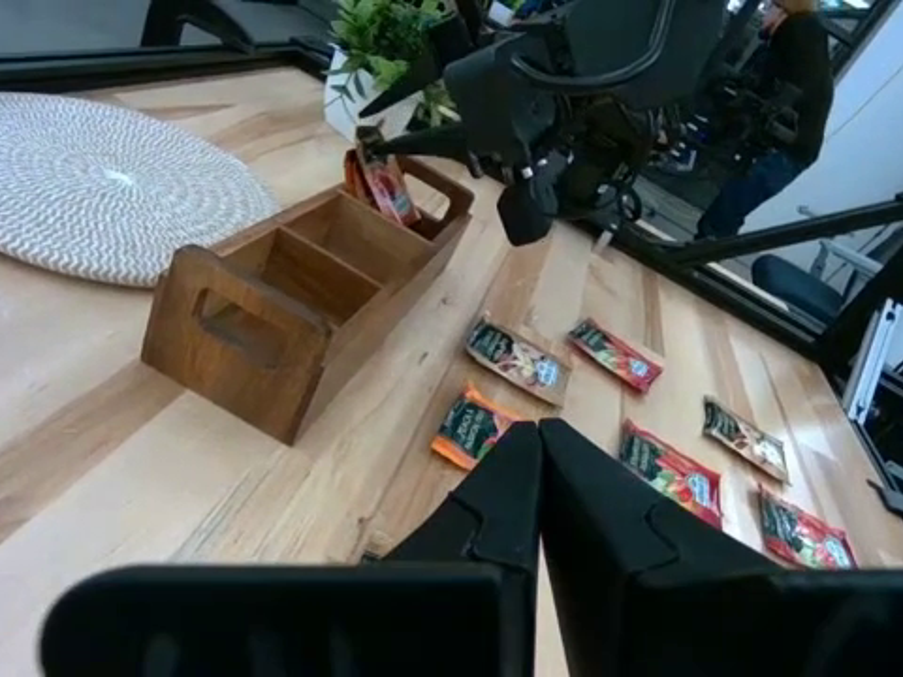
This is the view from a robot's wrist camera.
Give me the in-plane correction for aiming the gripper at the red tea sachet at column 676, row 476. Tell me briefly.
About 11.2 cm right and 15.9 cm down.
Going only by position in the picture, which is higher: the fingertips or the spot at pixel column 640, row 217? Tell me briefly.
In the picture, the spot at pixel column 640, row 217 appears higher than the fingertips.
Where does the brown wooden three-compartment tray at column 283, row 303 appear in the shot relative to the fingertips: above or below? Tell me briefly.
In the shot, the brown wooden three-compartment tray at column 283, row 303 is above the fingertips.
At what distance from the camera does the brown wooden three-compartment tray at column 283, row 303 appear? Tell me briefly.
Maybe 24.3 cm.
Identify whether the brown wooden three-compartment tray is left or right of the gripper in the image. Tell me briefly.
From what I can see, left.
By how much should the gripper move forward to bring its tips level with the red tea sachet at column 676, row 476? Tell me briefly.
Approx. 24.5 cm.
